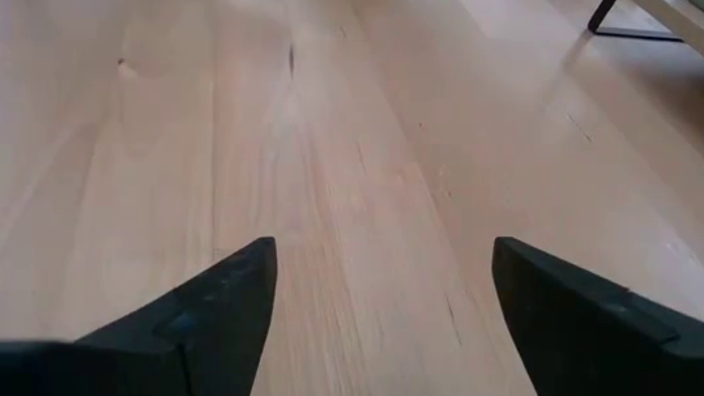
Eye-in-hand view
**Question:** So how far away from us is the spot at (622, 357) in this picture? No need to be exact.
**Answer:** Approximately 7 centimetres

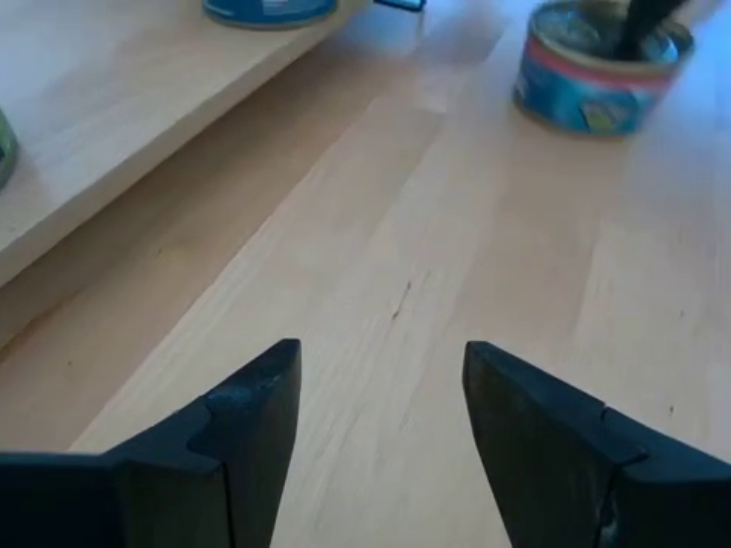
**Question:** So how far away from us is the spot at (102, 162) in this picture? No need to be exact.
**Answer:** Approximately 16 centimetres

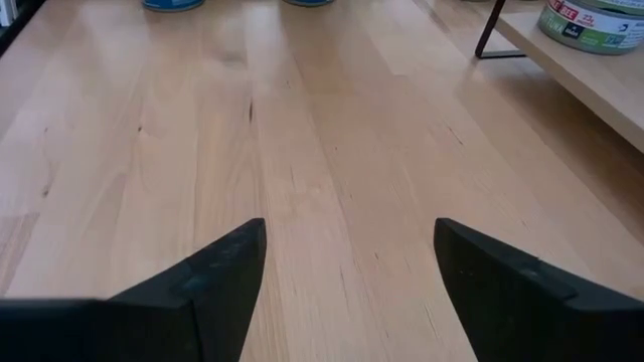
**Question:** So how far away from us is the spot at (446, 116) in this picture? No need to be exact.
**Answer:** Approximately 29 centimetres

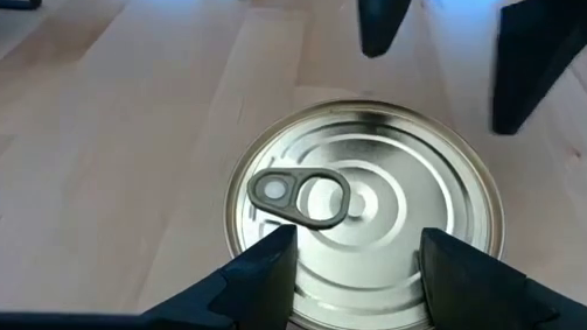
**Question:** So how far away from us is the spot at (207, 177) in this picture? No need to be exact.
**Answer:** Approximately 19 centimetres

